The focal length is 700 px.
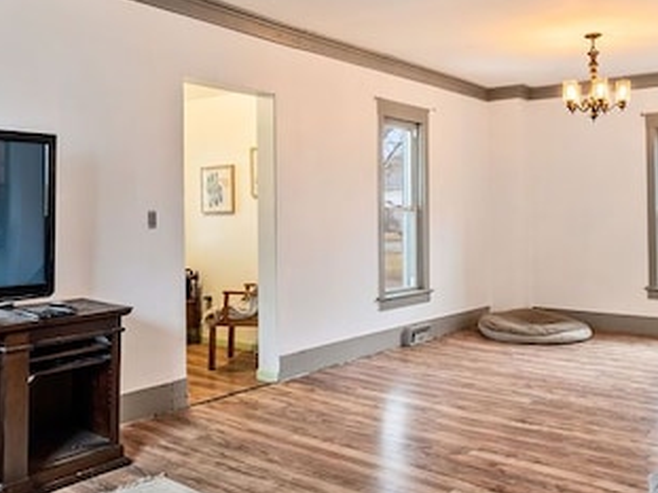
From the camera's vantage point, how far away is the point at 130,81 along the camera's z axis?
3905 mm

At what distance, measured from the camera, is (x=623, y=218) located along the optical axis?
668cm

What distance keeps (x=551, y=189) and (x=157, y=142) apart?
449 cm

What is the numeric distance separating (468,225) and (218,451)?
417 cm

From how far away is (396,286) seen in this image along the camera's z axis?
20.6ft

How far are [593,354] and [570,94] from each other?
218 cm

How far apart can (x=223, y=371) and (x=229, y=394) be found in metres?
0.73

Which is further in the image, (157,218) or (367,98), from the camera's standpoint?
(367,98)

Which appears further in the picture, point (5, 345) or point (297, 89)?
point (297, 89)

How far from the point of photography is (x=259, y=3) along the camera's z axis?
14.2 feet

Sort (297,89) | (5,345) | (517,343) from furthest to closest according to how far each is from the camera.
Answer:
(517,343), (297,89), (5,345)

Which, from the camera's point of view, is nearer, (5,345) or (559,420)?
(5,345)

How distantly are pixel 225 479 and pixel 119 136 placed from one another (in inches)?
75.0

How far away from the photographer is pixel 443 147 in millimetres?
6624

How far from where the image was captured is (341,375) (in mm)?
5106

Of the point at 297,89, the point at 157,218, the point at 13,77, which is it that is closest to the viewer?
the point at 13,77

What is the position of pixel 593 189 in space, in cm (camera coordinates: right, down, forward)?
(264, -57, 684)

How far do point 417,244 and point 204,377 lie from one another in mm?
2354

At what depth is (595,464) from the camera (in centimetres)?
325

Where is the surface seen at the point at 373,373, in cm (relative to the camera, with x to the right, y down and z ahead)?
(33, 93, 515)

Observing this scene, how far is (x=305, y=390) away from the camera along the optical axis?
4.71 meters

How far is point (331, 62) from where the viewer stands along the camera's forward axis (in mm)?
5332

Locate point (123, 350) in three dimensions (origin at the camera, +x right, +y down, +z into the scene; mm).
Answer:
(-1132, 573, 3945)
